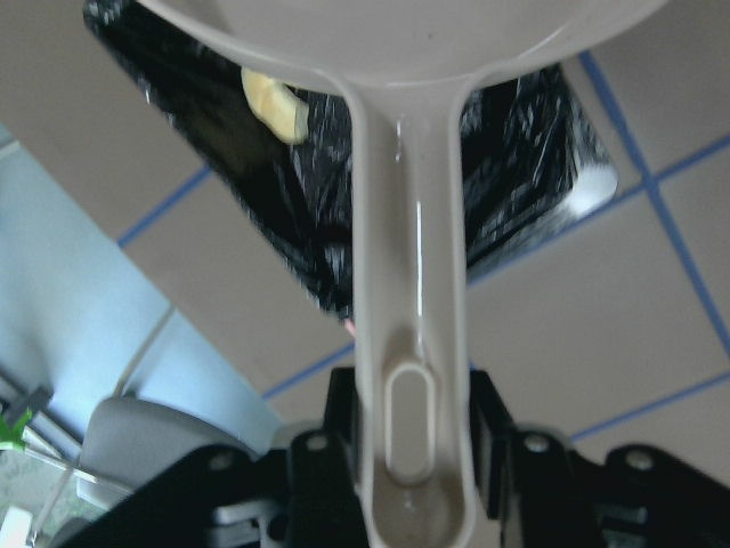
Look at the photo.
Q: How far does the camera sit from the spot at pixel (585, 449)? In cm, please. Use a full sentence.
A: Looking through the camera, the spot at pixel (585, 449) is about 60 centimetres away.
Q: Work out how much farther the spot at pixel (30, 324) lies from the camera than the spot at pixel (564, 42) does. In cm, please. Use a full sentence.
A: The distance from the camera to the spot at pixel (30, 324) exceeds that to the spot at pixel (564, 42) by 160 centimetres.
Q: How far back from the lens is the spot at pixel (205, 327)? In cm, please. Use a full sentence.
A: Along the camera's viewing axis, the spot at pixel (205, 327) is 59 centimetres out.
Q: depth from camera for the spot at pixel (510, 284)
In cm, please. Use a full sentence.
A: The image puts the spot at pixel (510, 284) at a depth of 52 centimetres.
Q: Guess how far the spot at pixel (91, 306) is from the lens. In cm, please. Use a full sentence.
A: In camera coordinates, the spot at pixel (91, 306) has a depth of 170 centimetres.
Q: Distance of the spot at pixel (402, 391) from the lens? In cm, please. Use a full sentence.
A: The spot at pixel (402, 391) appears at a camera distance of 15 centimetres.
